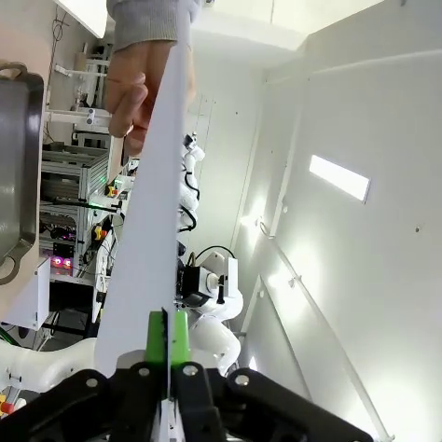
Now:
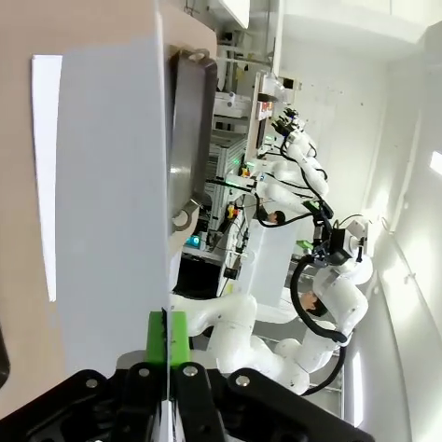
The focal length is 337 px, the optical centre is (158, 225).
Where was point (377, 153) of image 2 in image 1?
[252, 160]
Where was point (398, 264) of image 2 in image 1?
[282, 268]
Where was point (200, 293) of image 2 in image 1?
[75, 323]
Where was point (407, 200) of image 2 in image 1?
[286, 204]
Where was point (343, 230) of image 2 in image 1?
[198, 269]
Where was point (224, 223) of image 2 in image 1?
[92, 246]
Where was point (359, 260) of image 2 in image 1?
[221, 302]
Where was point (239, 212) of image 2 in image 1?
[107, 232]
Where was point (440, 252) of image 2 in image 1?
[325, 253]
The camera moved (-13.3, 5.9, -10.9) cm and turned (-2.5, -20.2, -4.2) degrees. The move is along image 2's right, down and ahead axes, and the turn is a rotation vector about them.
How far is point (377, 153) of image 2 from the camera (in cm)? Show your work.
Same point in image 1: (252, 160)
Lens distortion: too large to triangulate
Depth by eye ≈ 442.6 cm
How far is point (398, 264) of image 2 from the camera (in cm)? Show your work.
Same point in image 1: (282, 268)
Lens distortion: too large to triangulate
Depth by eye ≈ 325.0 cm
